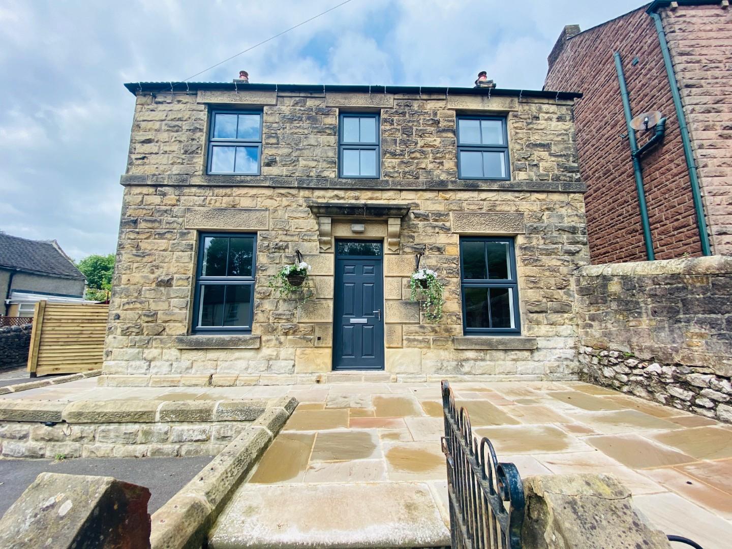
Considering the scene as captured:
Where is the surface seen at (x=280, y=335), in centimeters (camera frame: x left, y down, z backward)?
(146, 104, -522)

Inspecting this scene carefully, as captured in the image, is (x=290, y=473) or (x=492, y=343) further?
(x=492, y=343)

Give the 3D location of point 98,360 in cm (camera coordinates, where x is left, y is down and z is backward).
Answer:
(598, 192, -687)

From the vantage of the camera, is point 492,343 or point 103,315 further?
point 103,315

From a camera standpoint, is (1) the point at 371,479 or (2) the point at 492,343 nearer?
(1) the point at 371,479

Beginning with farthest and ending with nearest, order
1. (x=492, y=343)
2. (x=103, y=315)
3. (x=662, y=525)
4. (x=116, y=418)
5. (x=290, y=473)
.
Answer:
(x=103, y=315), (x=492, y=343), (x=116, y=418), (x=290, y=473), (x=662, y=525)

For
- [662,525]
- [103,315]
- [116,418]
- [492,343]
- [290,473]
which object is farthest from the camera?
[103,315]

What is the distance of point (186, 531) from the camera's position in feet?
4.83

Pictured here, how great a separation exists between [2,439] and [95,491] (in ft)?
14.4

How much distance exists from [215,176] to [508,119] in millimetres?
5715

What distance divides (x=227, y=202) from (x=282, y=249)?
54.1 inches

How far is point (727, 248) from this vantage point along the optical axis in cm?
500

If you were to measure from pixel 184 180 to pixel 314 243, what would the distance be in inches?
104

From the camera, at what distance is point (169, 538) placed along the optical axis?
140cm

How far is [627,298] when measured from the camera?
14.8 ft

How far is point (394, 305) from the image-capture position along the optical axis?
209 inches

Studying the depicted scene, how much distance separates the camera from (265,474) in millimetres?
2221

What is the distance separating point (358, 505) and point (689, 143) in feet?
25.2

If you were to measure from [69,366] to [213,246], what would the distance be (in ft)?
15.0

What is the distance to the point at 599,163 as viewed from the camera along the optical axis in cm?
770

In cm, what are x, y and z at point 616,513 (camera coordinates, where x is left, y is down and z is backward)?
(-69, 66, -84)

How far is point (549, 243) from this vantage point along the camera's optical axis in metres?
5.61

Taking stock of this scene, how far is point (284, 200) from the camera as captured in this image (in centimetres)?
560
